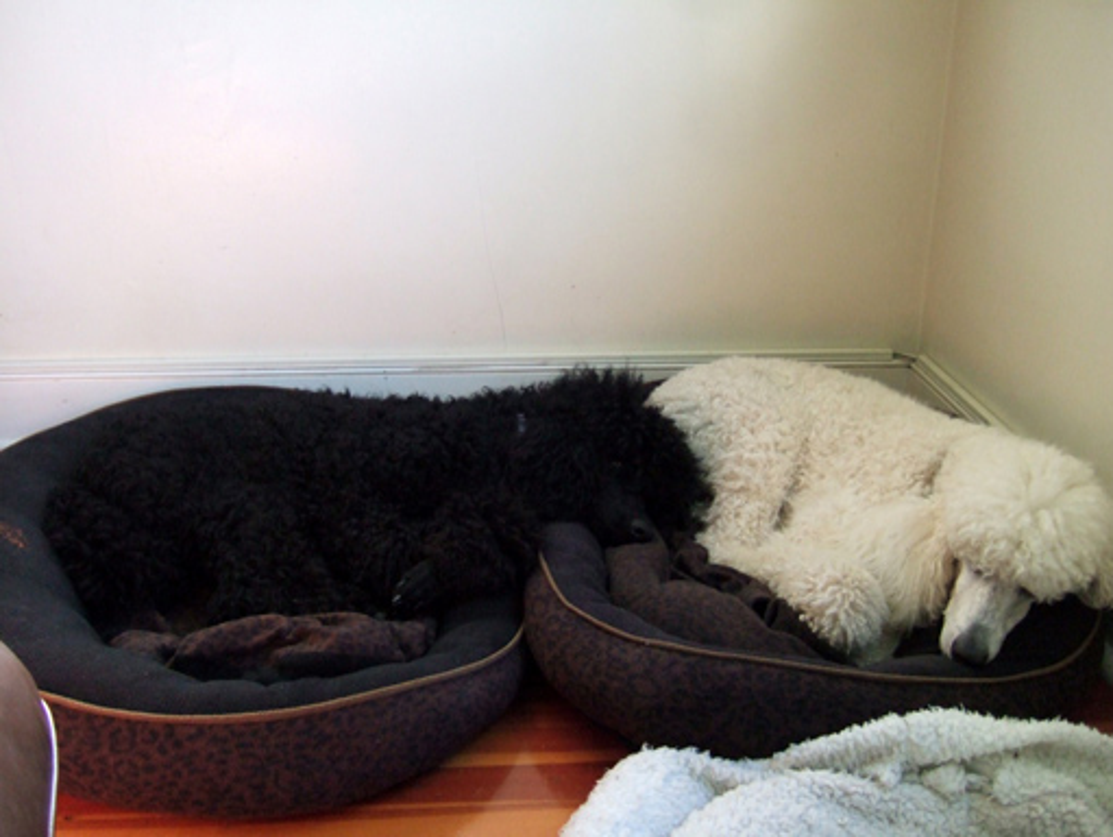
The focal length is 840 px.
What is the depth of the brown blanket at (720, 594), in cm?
142.6
